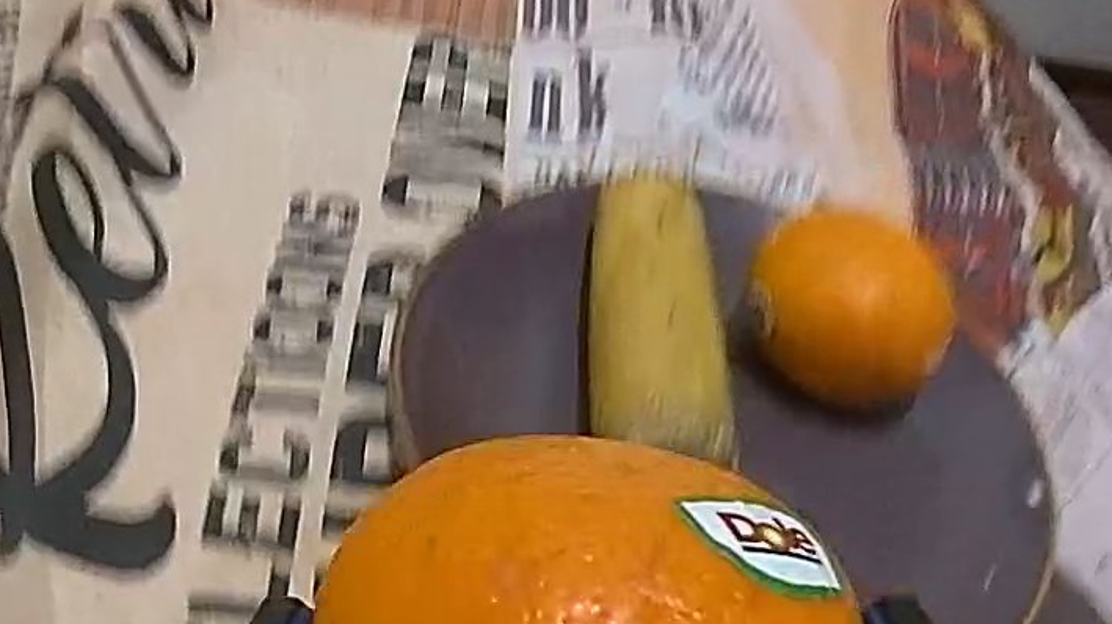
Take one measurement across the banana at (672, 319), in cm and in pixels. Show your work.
True size: about 3.7 cm
Edge pixels: (584, 319), (723, 319)
Size in pixels = 723 - 584 = 139 px
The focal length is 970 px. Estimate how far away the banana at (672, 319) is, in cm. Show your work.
Depth = focal length * true size / size in pixels = 970 * 3.7 / 139 = 25.8 cm
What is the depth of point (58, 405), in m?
0.23
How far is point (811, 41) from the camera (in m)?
0.43
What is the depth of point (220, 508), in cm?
22.0
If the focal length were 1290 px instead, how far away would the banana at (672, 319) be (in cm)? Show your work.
Depth = focal length * true size / size in pixels = 1290 * 3.7 / 139 = 34.3 cm
